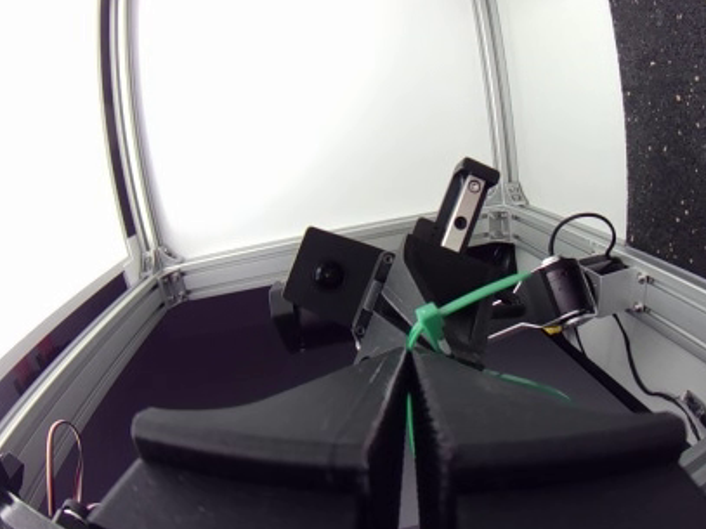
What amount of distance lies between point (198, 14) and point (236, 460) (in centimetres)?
84.4

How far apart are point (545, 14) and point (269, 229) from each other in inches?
25.40

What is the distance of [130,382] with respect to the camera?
92.50 inches

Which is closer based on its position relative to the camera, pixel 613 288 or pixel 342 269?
pixel 342 269

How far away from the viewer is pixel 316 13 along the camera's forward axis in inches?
25.77

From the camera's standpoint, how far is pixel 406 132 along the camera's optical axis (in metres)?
0.745

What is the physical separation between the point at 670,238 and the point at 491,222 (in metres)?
0.433

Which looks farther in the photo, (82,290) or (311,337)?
(82,290)

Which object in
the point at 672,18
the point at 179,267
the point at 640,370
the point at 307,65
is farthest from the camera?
the point at 179,267

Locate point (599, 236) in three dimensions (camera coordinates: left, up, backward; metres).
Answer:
(-0.351, 0.038, -0.486)

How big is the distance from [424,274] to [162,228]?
73.2cm

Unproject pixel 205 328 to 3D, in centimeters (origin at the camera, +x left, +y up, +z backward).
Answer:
(123.9, -53.2, -310.5)

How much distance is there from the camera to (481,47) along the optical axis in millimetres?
681

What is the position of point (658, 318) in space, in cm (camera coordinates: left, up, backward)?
(-35.6, -6.9, -36.1)

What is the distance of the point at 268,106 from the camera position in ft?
2.322

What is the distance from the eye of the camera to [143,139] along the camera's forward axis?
0.699 meters

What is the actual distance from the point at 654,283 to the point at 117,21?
1.014 m

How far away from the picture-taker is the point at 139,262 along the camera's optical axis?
719mm

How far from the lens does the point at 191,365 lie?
2.551 metres

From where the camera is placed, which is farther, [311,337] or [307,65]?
[307,65]

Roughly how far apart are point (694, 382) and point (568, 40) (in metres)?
0.513

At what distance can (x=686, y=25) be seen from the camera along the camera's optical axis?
0.750ft

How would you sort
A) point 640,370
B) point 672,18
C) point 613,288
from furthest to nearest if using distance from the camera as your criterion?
1. point 640,370
2. point 613,288
3. point 672,18
